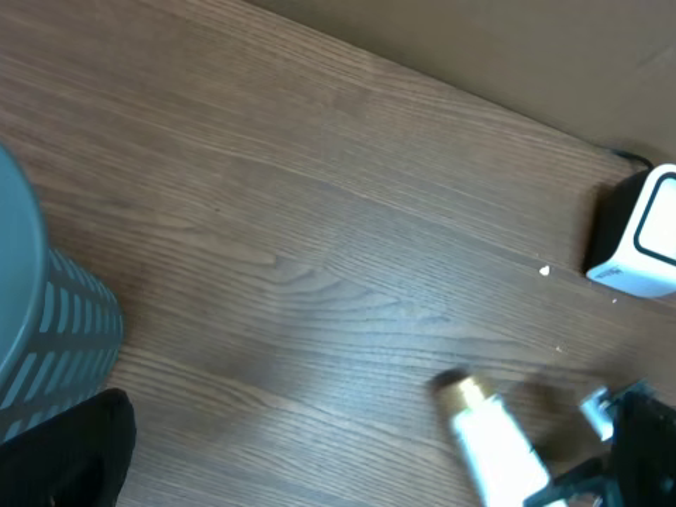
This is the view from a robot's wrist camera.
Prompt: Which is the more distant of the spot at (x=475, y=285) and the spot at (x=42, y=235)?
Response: The spot at (x=475, y=285)

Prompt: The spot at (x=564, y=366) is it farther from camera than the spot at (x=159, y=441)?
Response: Yes

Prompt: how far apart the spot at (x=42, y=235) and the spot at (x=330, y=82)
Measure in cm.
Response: 38.7 centimeters

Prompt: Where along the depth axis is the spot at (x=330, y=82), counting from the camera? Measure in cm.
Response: 49.5 centimeters

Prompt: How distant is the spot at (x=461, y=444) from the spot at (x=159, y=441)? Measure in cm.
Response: 27.8 centimeters

